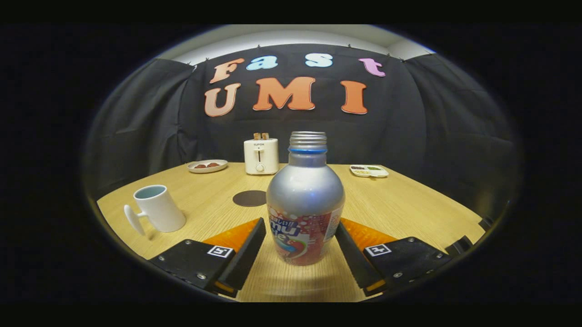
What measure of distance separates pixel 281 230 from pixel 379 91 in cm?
94.6

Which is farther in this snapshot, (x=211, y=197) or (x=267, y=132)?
(x=267, y=132)

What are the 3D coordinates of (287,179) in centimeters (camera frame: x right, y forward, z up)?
(-0.5, 10.9, -1.2)

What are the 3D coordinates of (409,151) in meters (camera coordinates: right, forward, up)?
(0.712, 0.700, 0.108)

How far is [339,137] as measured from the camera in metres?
0.771

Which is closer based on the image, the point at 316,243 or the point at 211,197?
the point at 316,243

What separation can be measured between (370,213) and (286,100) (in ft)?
2.473

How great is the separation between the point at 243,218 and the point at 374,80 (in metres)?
1.004

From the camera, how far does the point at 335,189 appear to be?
0.354ft

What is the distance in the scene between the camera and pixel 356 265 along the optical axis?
0.071m

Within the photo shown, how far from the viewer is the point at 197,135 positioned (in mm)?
855

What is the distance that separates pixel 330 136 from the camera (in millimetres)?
777

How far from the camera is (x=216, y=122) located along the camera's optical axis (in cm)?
82.3

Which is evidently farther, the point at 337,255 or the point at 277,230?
the point at 337,255

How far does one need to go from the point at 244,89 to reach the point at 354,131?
0.722m

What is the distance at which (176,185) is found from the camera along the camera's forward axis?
0.398 metres

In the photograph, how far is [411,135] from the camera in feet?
2.195
